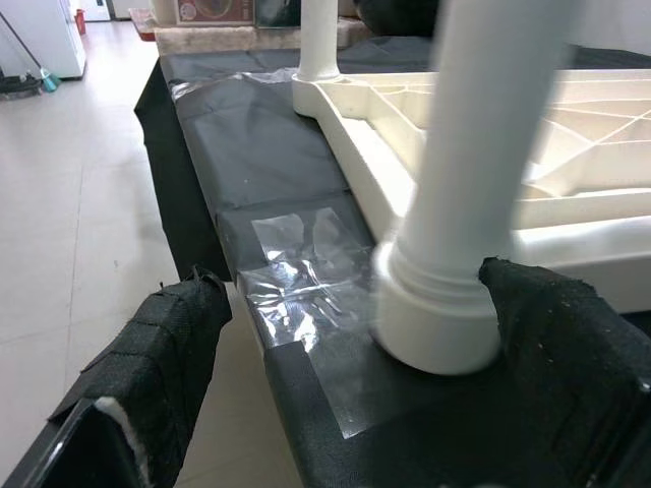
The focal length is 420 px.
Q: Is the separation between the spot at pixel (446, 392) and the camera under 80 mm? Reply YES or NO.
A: NO
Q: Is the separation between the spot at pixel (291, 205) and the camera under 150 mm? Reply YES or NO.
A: NO
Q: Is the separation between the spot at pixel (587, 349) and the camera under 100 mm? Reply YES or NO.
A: YES
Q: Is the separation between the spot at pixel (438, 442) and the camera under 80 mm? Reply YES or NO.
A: NO
